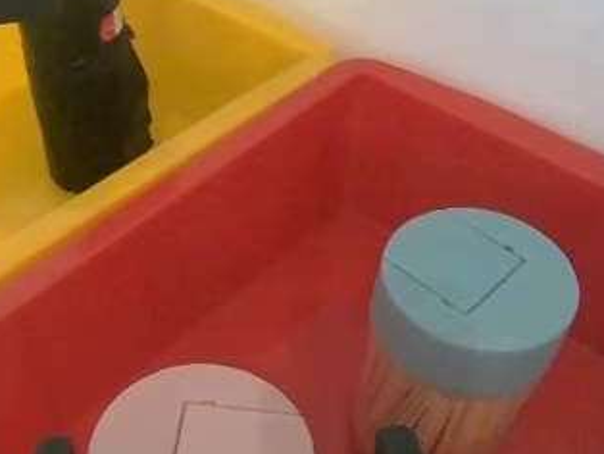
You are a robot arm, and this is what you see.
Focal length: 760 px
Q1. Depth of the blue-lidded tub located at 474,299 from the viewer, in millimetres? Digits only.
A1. 196

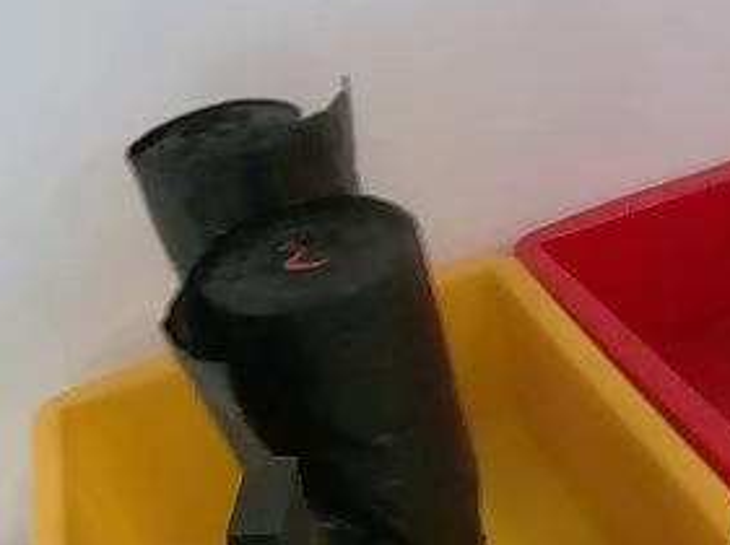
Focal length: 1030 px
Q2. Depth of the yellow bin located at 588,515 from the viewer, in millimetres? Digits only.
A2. 351

